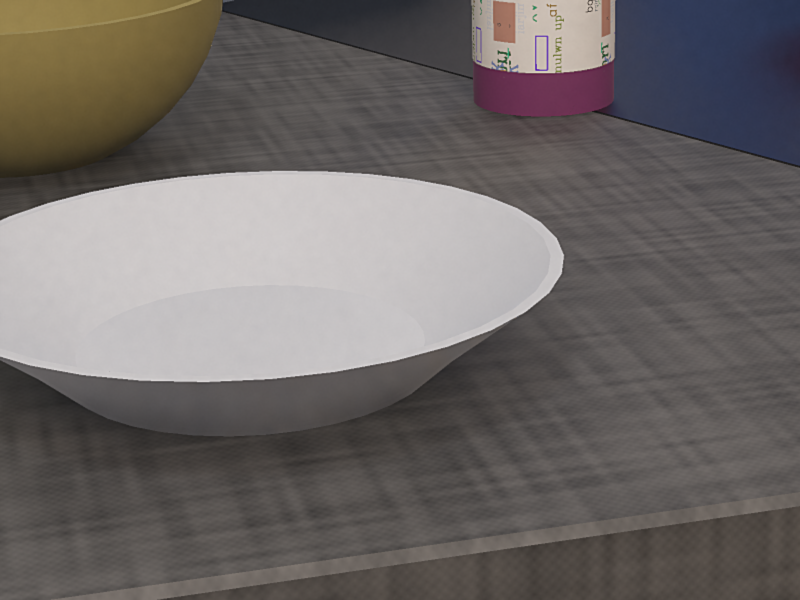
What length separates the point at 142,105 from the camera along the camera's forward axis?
582mm

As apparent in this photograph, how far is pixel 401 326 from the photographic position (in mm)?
453

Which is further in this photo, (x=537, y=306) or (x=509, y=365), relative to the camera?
(x=537, y=306)

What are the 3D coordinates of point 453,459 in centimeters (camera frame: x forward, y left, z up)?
(39.2, -1.1, -3.3)

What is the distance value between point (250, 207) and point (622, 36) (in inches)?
11.91

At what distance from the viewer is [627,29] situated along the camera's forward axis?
772 mm

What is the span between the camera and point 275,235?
1.619 ft

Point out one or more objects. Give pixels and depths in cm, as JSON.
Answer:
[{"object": "plate", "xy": [261, 295], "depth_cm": 47.6}]

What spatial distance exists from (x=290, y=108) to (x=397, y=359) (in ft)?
0.995

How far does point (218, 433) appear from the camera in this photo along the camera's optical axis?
0.404m

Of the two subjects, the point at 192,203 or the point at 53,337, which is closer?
the point at 53,337

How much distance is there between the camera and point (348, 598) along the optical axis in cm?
35.3

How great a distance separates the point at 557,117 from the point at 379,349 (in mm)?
228

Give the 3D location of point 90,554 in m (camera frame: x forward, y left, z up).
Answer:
(0.357, 0.058, -0.048)

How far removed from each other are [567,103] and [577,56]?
16 millimetres

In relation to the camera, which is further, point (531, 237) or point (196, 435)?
point (531, 237)

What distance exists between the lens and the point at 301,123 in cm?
64.9

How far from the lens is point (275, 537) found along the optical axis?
0.361m
